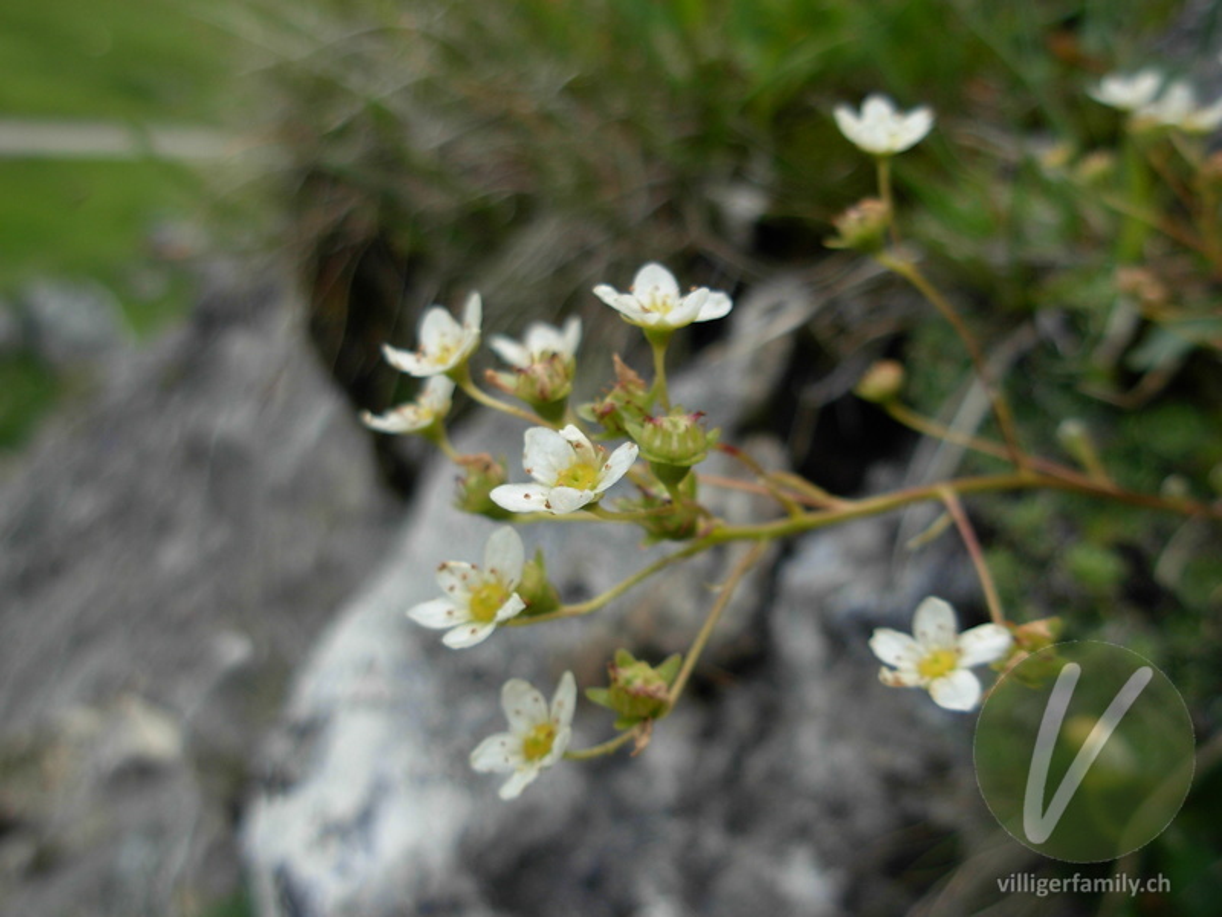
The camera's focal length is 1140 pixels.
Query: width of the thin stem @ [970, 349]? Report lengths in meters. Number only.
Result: 0.001
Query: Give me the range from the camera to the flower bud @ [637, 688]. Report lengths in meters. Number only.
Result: 0.082
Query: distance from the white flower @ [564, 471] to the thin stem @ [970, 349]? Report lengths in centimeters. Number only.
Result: 4.5
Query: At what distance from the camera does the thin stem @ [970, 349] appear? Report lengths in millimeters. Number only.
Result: 107
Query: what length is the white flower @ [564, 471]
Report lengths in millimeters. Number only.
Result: 11
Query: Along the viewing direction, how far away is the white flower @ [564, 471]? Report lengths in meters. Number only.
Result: 0.084
